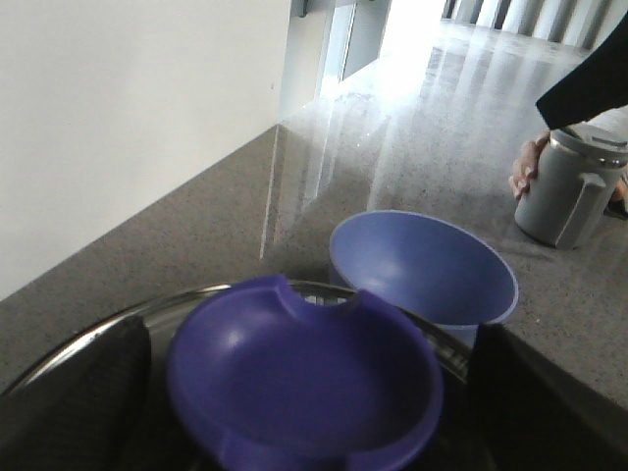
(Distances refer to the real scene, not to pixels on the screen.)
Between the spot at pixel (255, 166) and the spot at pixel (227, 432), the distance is 546mm.
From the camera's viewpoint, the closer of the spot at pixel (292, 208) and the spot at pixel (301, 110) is the spot at pixel (292, 208).
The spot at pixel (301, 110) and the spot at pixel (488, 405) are 763mm apart.
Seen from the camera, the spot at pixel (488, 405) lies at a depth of 99mm.
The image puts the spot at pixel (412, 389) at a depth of 97mm.
